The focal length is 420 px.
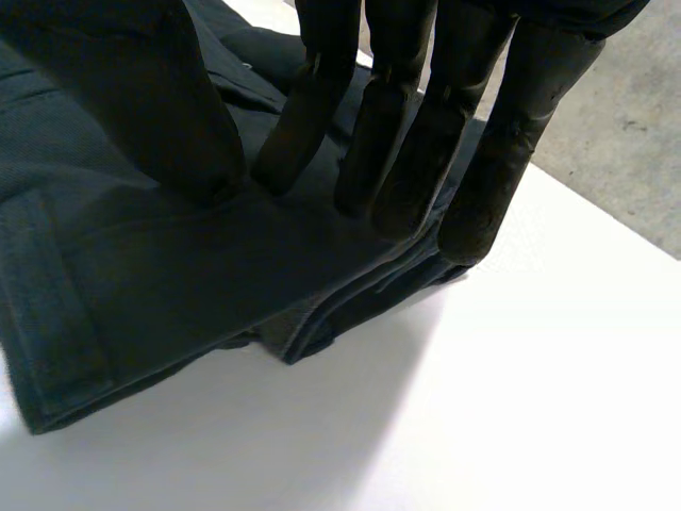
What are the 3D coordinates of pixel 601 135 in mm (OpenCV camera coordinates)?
(361, -159, 567)

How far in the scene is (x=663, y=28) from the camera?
1.647 feet

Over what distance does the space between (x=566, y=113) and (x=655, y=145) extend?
117 mm

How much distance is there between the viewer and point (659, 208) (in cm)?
56.4

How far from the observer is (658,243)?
0.578 m

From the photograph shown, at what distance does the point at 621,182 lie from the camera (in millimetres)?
574

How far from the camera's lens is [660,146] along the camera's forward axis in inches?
21.29

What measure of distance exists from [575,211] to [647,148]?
15.7 centimetres

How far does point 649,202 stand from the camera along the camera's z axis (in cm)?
56.7

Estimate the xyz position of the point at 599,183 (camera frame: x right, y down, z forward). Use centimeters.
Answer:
(37.1, -9.7, 58.7)

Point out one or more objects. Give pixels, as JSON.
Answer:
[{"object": "cloth", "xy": [128, 277]}]

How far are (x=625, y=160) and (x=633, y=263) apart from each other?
207mm

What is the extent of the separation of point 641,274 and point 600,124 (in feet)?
0.831

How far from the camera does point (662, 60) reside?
51.2 centimetres

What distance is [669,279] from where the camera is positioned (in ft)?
1.488
